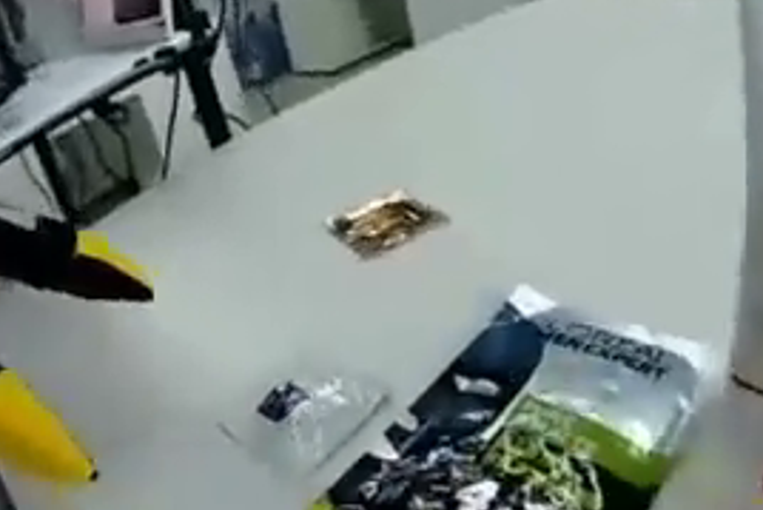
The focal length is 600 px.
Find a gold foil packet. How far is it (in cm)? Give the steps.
Pixel: (388, 220)
Opposite edges: (344, 242), (423, 202)
Size in pixels = √((423 − 344)² + (242 − 202)²) = 89 px
Real size ≈ 6.3 cm
Distance = focal length × real size / size in pixels = 600 × 6.3 / 89 = 42.5 cm
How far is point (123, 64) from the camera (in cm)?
53.0
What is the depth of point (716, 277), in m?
0.30
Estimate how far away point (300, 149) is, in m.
0.57
